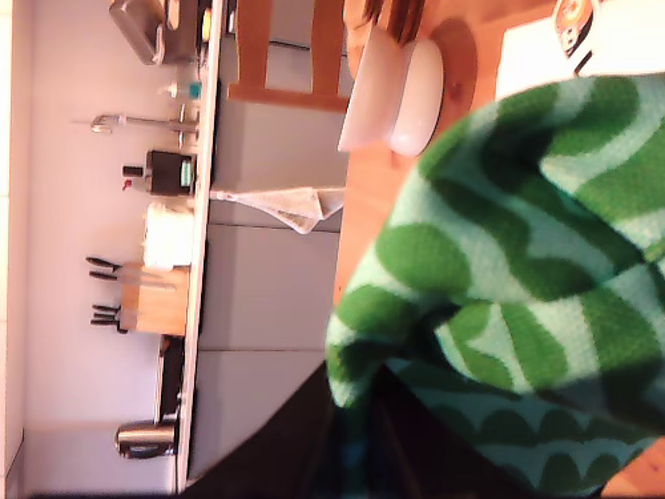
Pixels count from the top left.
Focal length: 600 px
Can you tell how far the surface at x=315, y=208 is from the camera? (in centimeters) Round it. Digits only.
202
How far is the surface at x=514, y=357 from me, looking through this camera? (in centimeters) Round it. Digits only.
9
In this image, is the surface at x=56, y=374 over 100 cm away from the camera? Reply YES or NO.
YES
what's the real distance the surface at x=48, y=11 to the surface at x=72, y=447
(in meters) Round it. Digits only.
1.68
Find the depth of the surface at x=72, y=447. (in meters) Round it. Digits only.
2.48
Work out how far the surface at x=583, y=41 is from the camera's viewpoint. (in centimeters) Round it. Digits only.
39
